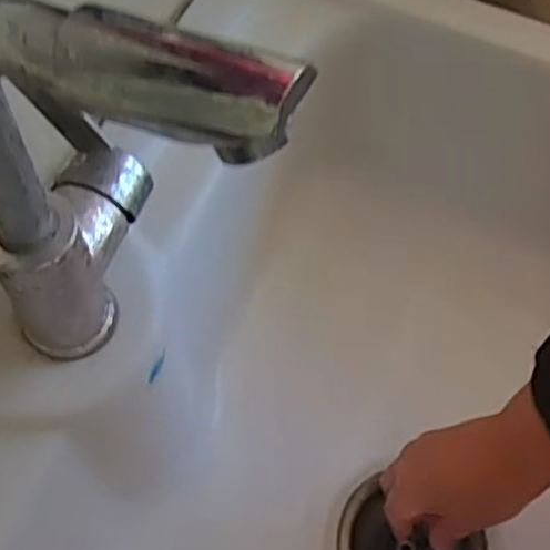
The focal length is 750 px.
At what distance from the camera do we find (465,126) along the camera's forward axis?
0.547 meters

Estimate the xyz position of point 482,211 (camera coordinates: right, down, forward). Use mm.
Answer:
(162, -50, 577)

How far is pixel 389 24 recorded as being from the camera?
0.518m

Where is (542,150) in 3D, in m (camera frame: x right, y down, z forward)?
(0.195, -0.091, 0.538)

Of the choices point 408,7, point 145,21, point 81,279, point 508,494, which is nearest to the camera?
point 145,21

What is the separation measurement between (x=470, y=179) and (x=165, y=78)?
0.417 metres

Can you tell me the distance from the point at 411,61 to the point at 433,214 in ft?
0.409

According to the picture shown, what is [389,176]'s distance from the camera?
0.584 m

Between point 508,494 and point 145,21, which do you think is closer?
point 145,21

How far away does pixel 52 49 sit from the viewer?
200 millimetres

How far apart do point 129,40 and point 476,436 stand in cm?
37.3

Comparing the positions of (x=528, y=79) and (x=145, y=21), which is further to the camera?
(x=528, y=79)

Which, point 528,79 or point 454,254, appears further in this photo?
point 454,254

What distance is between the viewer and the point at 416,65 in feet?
1.727

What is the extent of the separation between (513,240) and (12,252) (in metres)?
0.395

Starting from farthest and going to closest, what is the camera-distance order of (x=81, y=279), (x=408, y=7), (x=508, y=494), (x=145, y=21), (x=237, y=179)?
1. (x=237, y=179)
2. (x=408, y=7)
3. (x=508, y=494)
4. (x=81, y=279)
5. (x=145, y=21)

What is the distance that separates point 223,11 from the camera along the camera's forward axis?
1.765 ft

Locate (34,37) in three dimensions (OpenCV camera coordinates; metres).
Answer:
(-0.065, -0.064, 0.200)

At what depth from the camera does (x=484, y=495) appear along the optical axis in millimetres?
472

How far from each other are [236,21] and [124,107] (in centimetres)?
37.0

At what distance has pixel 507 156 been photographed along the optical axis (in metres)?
0.551

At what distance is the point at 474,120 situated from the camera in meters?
0.542

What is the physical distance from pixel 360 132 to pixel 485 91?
97 millimetres
